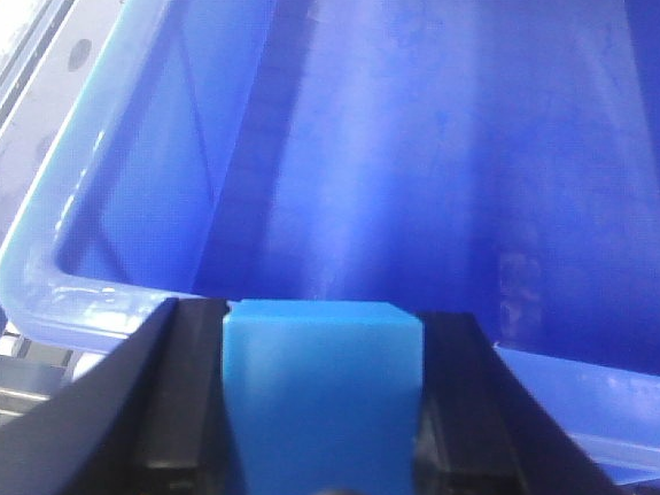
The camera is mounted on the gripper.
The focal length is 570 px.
Less than 19 cm between the lens and the small light-blue matte cube? (Use "missing" if it's out of view.)
Yep.
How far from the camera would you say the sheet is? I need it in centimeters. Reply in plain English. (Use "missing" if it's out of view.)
missing
Looking at this photo, what's the depth of the large dark-blue plastic crate at (431, 160)? I need it in centimeters. Reply in plain English. (Use "missing" if it's out of view.)
From the lens, the large dark-blue plastic crate at (431, 160) is about 41.2 cm away.
The point at (139, 383) is how far from the camera? I need it in centimeters. Reply in plain English.
The point at (139, 383) lies at roughly 8.3 cm from the camera.
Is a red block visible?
Nope.
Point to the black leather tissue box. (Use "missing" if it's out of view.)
missing
